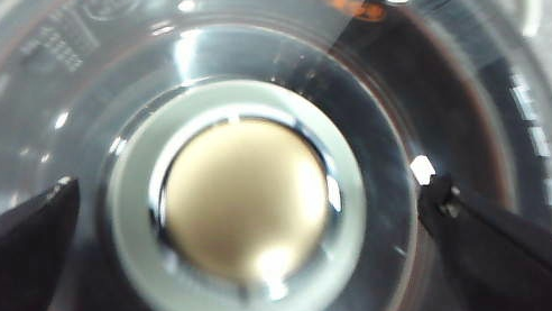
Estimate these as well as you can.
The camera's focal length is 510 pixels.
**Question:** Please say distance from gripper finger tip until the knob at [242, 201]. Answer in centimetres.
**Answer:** 0.9 centimetres.

